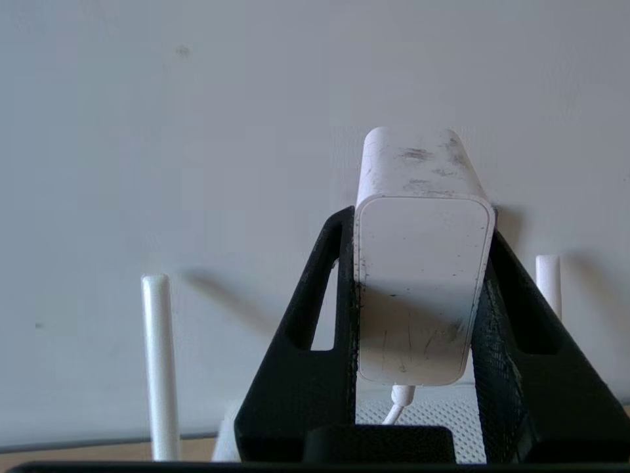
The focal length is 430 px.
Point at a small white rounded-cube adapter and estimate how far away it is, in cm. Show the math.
Location: (420, 289)
Endpoints: (354, 255), (487, 259)
Apparent span = √((487 − 354)² + (259 − 255)²) = 133 px
Actual span ≈ 3.0 cm
Distance from the camera = focal length × actual span / apparent span = 430 × 3.0 / 133 = 9.7 cm
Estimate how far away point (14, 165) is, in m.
0.247
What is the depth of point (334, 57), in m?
0.237
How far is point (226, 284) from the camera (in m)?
0.277
